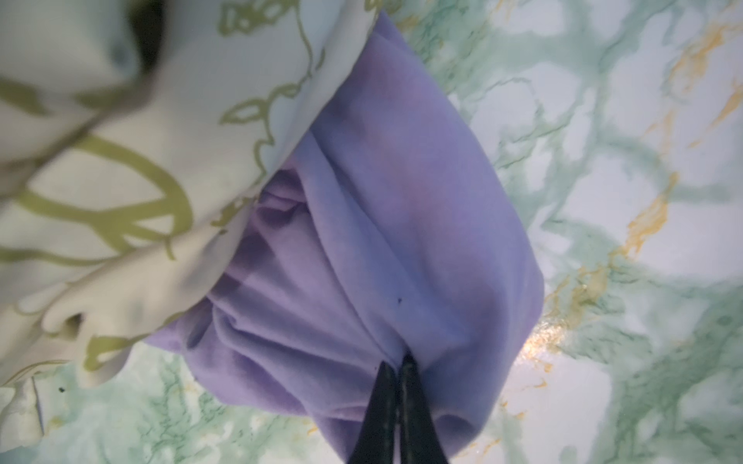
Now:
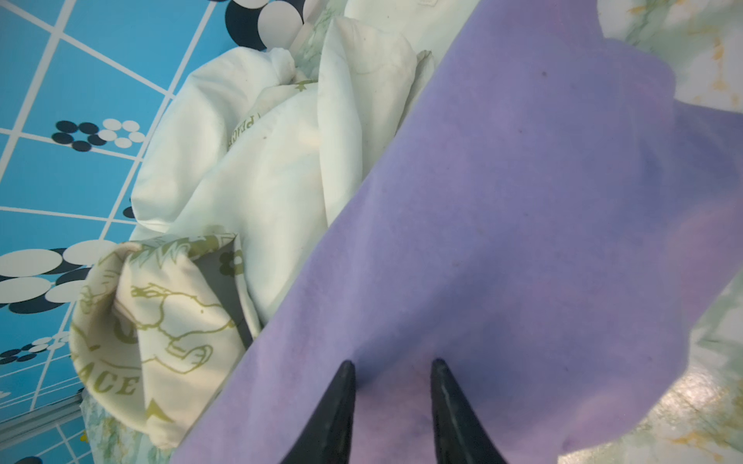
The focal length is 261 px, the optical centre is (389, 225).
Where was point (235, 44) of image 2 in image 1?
out of view
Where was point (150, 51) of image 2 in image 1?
out of view
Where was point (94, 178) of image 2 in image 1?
out of view
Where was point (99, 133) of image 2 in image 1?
out of view
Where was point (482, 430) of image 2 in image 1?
on the gripper
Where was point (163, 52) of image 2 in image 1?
out of view
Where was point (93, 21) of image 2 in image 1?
out of view
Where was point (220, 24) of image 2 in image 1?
out of view
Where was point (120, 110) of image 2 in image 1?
out of view
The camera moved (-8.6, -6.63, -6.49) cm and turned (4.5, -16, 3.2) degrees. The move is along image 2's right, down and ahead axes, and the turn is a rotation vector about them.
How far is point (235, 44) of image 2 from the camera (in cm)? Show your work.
Match in image 1: out of view, so can't triangulate
Estimated depth ≈ 30.4 cm
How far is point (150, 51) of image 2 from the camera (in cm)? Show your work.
Match in image 1: out of view, so can't triangulate
Estimated depth ≈ 26.5 cm
